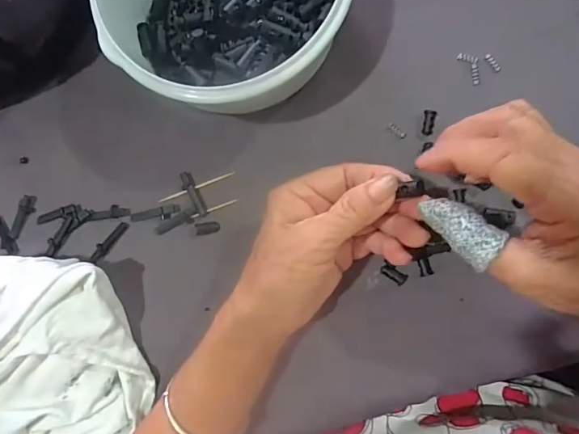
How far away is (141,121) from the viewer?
34.4 cm

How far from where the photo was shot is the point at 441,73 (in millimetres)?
404

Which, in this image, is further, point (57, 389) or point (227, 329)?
point (57, 389)

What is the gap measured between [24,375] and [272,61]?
0.865ft

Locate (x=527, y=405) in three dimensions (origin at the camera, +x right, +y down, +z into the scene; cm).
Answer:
(17.1, 13.5, 34.7)

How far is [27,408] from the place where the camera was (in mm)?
306

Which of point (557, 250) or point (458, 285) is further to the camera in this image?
point (458, 285)

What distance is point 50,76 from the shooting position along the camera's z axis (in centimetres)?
35.1

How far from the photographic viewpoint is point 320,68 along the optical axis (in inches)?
13.12

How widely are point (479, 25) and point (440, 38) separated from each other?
0.032 meters

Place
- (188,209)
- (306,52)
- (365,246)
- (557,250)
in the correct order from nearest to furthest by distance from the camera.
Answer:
(557,250) < (306,52) < (365,246) < (188,209)

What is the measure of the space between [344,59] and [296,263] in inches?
6.37

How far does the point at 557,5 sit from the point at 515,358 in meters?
0.246

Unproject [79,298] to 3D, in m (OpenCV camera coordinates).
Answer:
(-0.143, 0.055, 0.304)

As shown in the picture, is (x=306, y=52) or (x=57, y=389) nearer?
(x=306, y=52)

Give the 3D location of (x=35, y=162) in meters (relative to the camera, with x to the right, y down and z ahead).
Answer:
(-0.204, -0.044, 0.354)

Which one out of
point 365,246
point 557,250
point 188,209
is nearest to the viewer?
point 557,250

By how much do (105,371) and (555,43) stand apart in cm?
40.2

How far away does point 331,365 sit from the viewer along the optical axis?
326 mm

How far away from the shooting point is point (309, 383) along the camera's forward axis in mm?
327

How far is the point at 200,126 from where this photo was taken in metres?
0.345

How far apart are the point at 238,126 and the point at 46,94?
0.512ft

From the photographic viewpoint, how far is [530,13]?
0.348 metres
